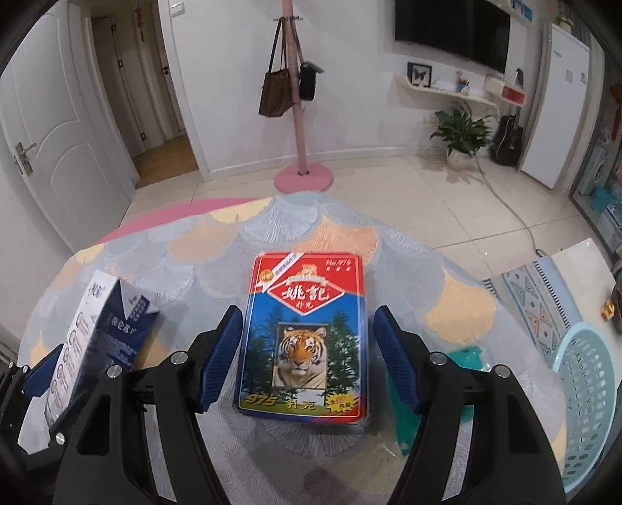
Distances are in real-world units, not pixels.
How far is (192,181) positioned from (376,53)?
1588mm

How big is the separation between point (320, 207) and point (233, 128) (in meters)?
1.463

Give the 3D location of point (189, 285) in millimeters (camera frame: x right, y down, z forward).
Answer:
(-84, 23, 149)

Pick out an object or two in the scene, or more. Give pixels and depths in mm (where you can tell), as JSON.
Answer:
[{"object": "green potted plant", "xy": [461, 134], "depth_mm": 1267}, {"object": "pink coat stand", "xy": [297, 117], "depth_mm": 1149}, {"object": "pale tiled floor", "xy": [389, 187], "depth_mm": 1400}, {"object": "card box", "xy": [307, 334], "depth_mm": 107}, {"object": "brown handbag", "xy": [276, 93], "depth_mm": 954}, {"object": "basket", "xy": [587, 400]}]

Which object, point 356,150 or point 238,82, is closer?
point 238,82

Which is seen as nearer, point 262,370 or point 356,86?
point 262,370

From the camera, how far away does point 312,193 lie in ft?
0.654

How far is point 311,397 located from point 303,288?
2.15 inches

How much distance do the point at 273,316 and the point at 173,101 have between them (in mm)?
3267

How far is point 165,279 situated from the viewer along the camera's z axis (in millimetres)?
154

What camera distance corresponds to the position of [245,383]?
0.095 m

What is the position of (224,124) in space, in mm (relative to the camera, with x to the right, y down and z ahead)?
(-546, -815, 1292)

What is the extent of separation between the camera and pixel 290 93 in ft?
3.305

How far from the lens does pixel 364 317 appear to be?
0.111m

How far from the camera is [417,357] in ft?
0.252

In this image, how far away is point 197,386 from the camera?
2.44 inches

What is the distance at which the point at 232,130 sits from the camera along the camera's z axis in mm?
1336

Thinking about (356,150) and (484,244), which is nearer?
(484,244)
